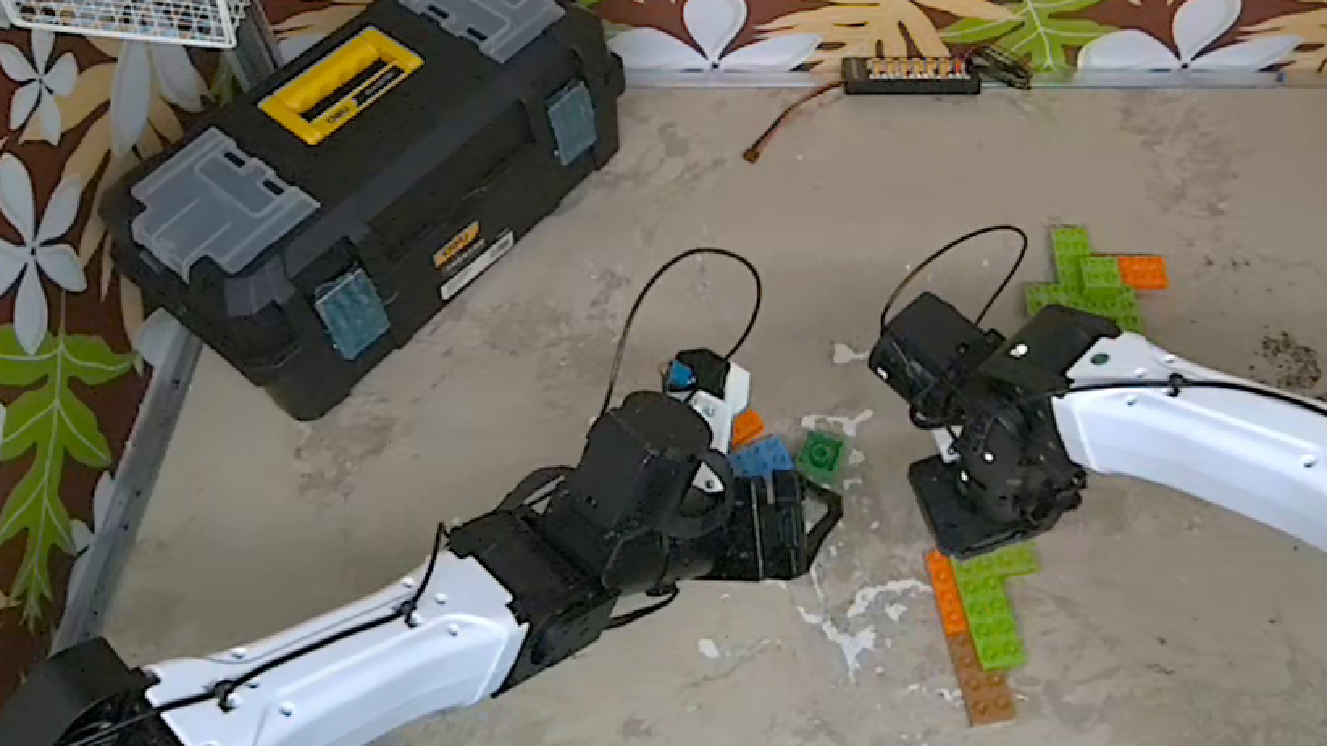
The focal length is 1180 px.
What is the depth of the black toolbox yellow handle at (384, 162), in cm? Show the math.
Actual span ~ 22.5 cm
Opposite edges: (292, 61), (476, 263)
Span in the image = sqrt((476 - 292)**2 + (263 - 61)**2) = 273 px
Depth = focal length * actual span / span in the image = 1180 * 22.5 / 273 = 97.3 cm
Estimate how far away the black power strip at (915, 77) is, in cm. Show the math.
Actual span ~ 14.8 cm
Opposite edges: (843, 77), (987, 77)
Span in the image = 987 - 843 = 144 px
Depth = focal length * actual span / span in the image = 1180 * 14.8 / 144 = 121.3 cm
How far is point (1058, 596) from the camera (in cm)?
89.4
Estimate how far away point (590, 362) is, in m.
1.021
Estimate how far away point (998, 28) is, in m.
1.227
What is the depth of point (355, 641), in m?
0.527
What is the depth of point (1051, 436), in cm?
63.0
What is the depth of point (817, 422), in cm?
98.7
